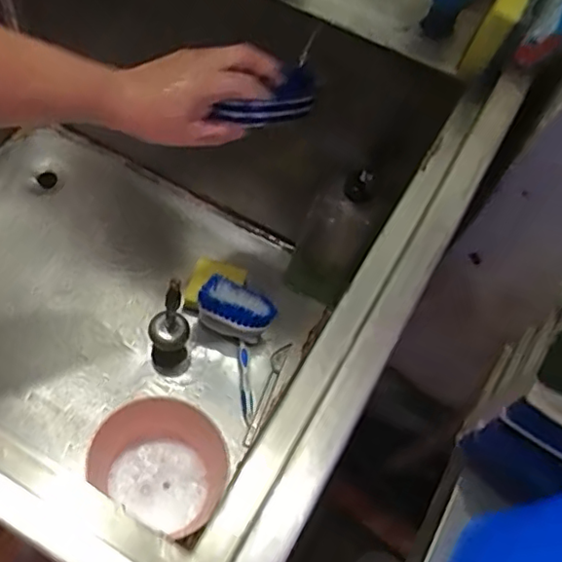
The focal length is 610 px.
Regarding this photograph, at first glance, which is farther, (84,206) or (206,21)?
(84,206)

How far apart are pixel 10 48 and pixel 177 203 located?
55.4cm

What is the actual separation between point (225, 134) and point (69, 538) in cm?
37.2

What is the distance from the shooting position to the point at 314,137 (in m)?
0.841

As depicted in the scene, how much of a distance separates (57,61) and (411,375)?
67.6 cm

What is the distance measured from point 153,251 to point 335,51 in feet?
1.378

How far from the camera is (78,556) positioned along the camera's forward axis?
13.94 inches

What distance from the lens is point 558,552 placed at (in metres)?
0.480

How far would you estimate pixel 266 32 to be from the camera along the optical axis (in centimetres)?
72.7

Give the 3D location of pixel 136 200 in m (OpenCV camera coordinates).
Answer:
(-0.245, -0.136, 1.014)

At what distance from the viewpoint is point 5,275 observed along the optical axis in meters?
0.920

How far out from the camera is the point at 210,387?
880 mm

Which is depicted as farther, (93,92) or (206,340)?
(206,340)

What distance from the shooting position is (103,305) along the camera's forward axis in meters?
0.905

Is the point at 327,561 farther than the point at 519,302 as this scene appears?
Yes

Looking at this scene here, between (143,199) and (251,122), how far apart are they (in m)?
0.500

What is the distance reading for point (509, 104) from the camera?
62.5cm

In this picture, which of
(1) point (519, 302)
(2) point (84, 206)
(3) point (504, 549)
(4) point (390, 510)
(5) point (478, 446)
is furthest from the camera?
(4) point (390, 510)

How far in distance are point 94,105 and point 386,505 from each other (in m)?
0.913

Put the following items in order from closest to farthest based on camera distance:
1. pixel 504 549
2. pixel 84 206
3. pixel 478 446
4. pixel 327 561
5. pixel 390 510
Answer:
pixel 504 549, pixel 478 446, pixel 84 206, pixel 390 510, pixel 327 561

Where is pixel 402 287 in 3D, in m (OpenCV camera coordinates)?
(0.095, 0.007, 0.522)

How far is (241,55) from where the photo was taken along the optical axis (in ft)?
1.838

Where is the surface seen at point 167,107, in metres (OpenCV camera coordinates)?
(-0.097, -0.144, 0.515)
